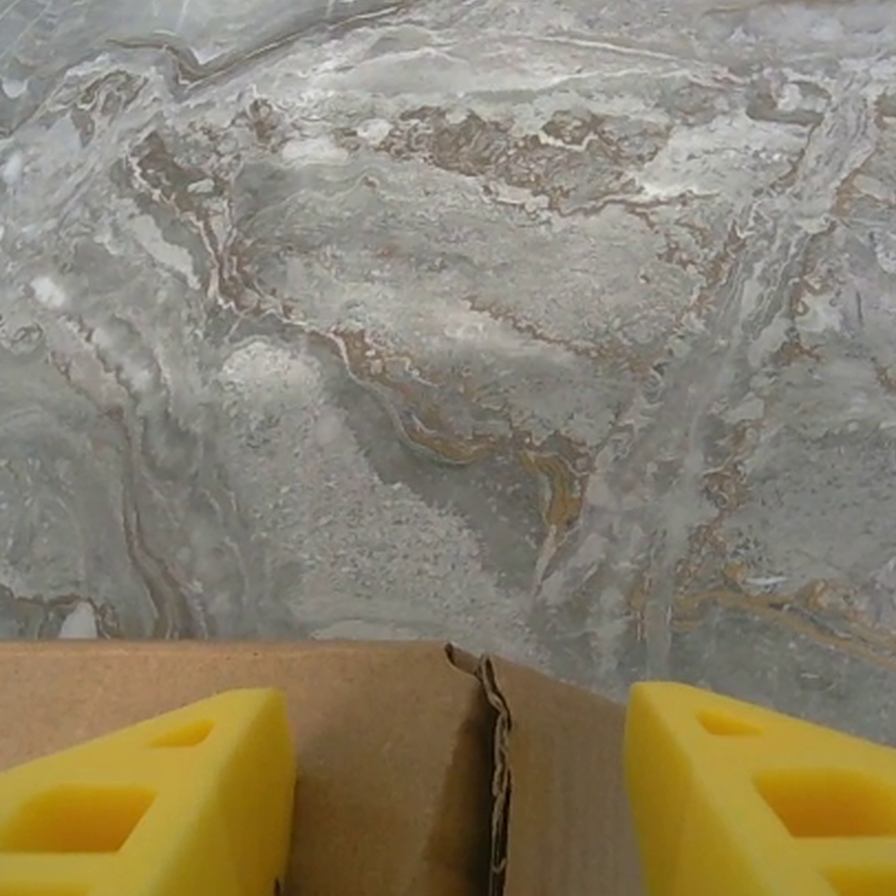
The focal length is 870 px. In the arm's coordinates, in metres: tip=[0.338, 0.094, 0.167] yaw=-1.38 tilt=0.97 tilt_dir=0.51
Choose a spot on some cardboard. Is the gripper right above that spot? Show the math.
Cardboard: at (457, 804)
Going straight down, the gripper lands at: (464, 730)
Error right in the picture: about -0.001 m
Error up in the picture: about -0.008 m
Picture right, in the arm's axes = (cos(yaw), sin(yaw)) = (cos(-1.38), sin(-1.38)) = (0.190, -0.982)
Picture up, in the arm's axes = (-sin(yaw), cos(yaw)) = (0.982, 0.190)
Move = error right * picture right + error up * picture up = -0.001 * (0.190, -0.982) + (-0.008) * (0.982, 0.190) = (-0.008, -0.001) m
Goal = tip + move = (0.338, 0.094) + (-0.008, -0.001) = (0.330, 0.093) m
Length of the move = sqrt((-0.008)^2 + (-0.001)^2) = 0.008 m
Lined up (within 0.02 m)? 0.008 < 0.02, so yes
